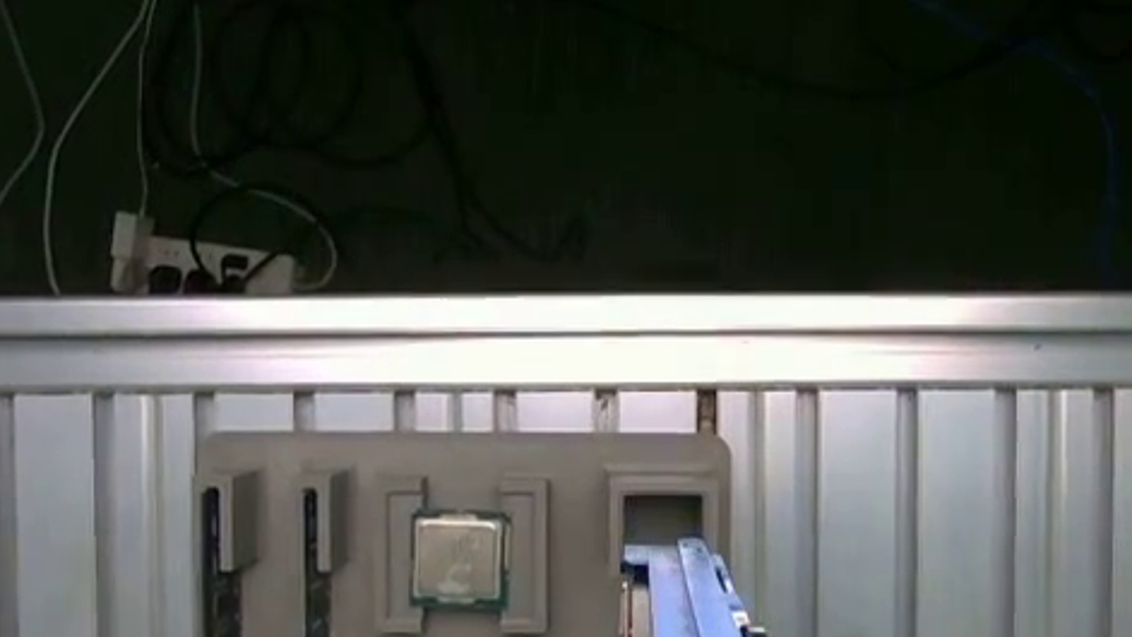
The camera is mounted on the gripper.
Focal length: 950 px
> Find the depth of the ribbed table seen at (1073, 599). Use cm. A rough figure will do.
Roughly 38 cm from the viewpoint.
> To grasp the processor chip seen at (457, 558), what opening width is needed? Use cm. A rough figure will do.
About 4 cm across.
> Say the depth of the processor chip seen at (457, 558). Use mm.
Depth: 356 mm.
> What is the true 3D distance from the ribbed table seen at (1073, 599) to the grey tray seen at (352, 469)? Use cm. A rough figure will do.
Around 29 cm.
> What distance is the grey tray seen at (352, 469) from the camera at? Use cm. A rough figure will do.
Looks like 37 cm.
